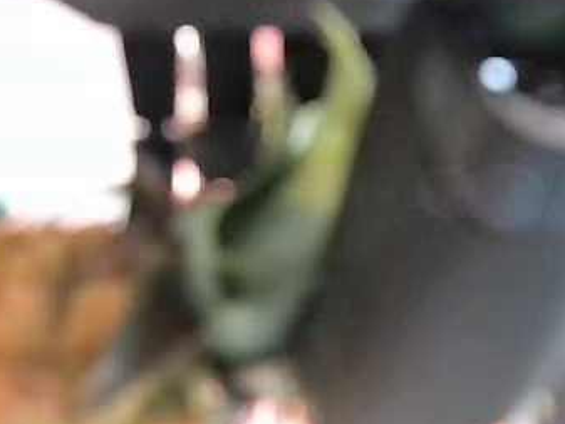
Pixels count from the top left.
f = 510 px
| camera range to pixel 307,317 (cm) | 8.1 |
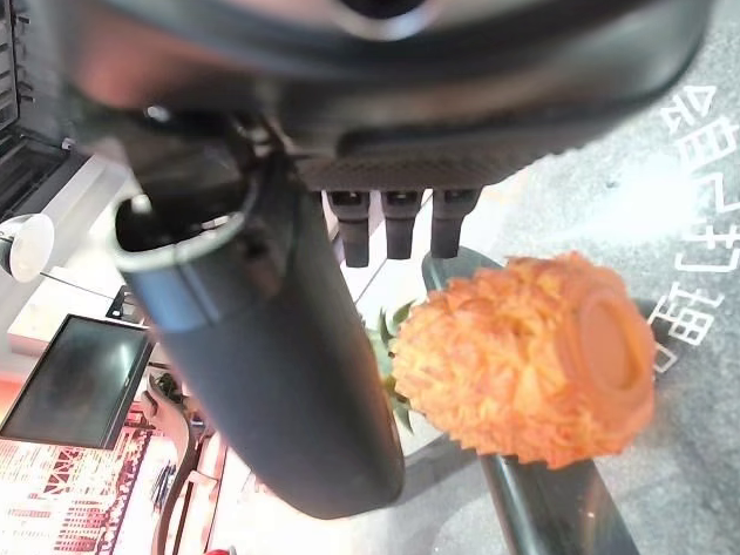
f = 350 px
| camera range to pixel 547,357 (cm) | 9.8 |
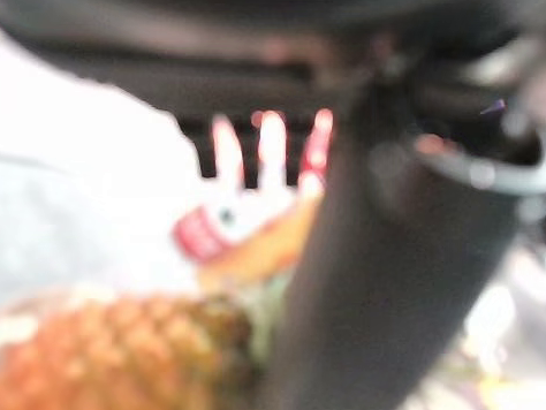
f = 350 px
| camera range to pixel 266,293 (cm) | 13.1 |
